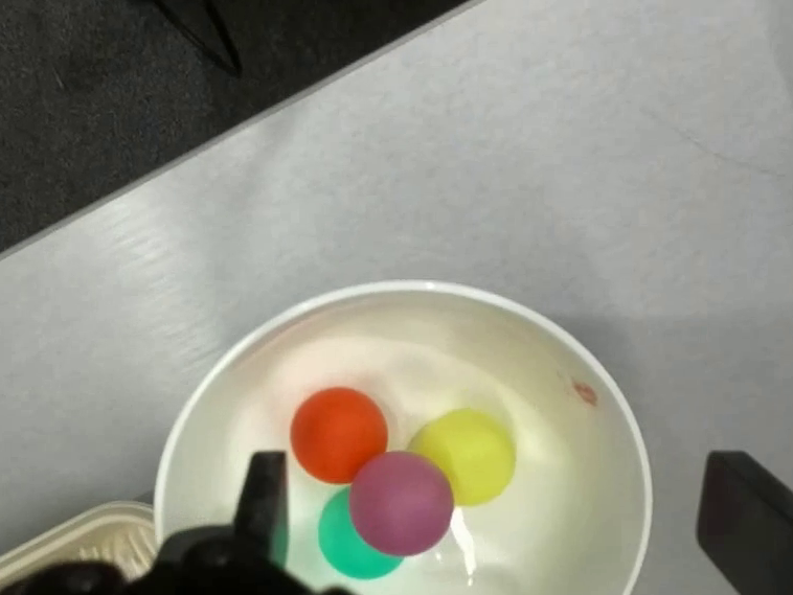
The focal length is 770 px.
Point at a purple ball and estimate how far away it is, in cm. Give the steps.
Location: (401, 503)
Opposite edges: (363, 466), (439, 542)
Size in the image = √((439 - 363)² + (542 - 466)²) = 107 px
Actual size ≈ 4.1 cm
Distance = focal length · actual size / size in the image = 770 · 4.1 / 107 = 29.5 cm
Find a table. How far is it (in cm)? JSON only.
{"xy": [715, 251], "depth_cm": 32.4}
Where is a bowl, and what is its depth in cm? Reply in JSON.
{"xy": [580, 501], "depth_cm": 31.0}
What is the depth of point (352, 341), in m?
0.319
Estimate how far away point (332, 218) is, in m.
0.320
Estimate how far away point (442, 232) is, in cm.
32.2
